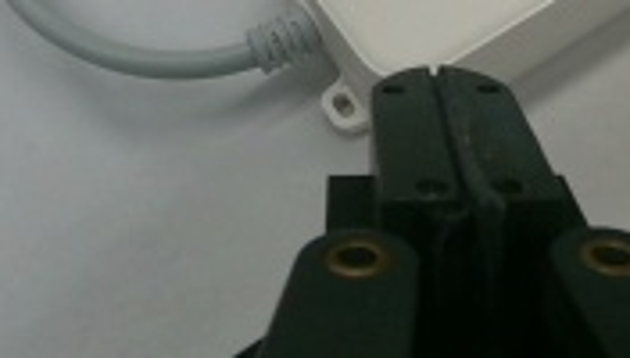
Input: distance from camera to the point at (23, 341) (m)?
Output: 0.187
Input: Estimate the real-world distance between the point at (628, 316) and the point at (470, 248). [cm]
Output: 1.8
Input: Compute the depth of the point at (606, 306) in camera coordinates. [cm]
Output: 6.5
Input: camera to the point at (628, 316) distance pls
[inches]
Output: 2.5
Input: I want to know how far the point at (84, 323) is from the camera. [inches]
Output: 7.4
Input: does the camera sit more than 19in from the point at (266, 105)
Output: no
